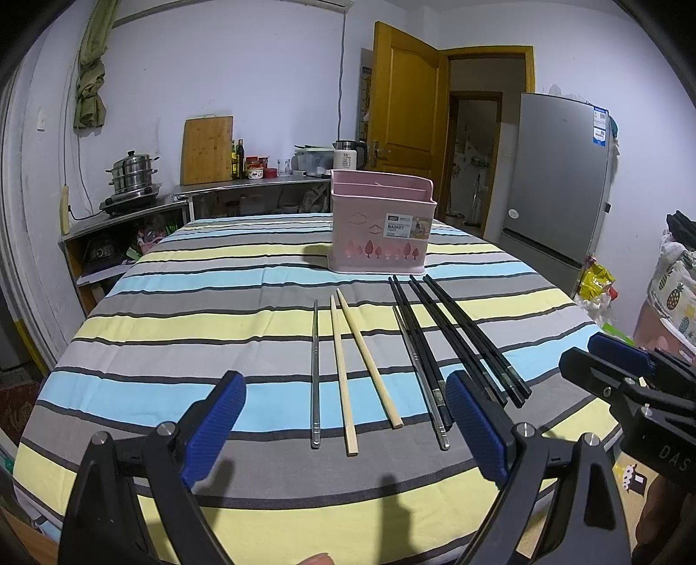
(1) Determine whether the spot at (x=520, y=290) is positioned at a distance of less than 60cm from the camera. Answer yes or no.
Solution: yes
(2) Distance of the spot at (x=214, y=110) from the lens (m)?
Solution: approx. 1.215m
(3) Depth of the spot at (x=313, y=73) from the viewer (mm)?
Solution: approx. 1387mm
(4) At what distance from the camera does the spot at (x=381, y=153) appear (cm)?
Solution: approx. 162.4cm
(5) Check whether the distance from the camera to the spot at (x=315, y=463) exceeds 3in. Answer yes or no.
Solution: yes
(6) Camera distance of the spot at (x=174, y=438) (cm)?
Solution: approx. 6.1cm
